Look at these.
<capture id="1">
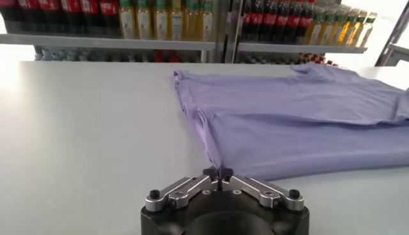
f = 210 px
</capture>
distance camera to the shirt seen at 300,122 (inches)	13.8
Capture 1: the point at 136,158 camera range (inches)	9.6
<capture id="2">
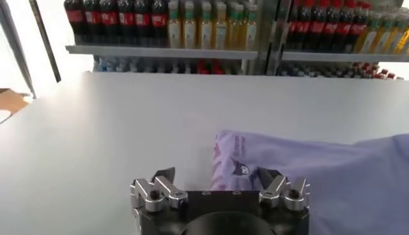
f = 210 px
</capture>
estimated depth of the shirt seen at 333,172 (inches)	10.2
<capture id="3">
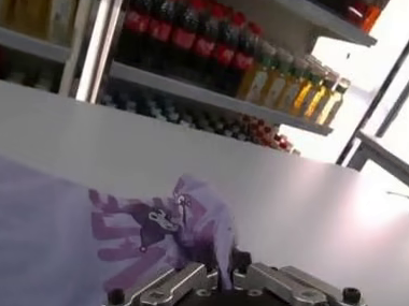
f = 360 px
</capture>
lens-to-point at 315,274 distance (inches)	13.3
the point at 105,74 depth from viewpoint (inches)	35.0
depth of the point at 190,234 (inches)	10.8
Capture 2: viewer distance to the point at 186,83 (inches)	19.0
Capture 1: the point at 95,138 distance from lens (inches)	10.4
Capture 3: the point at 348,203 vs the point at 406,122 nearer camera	point at 348,203
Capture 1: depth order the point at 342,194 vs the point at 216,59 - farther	point at 216,59
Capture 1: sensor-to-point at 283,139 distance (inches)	12.0
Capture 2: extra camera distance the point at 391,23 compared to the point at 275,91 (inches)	21.8
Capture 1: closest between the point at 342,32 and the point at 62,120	point at 62,120
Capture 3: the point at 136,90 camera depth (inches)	48.6
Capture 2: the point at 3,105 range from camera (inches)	57.0
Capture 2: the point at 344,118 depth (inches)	15.5
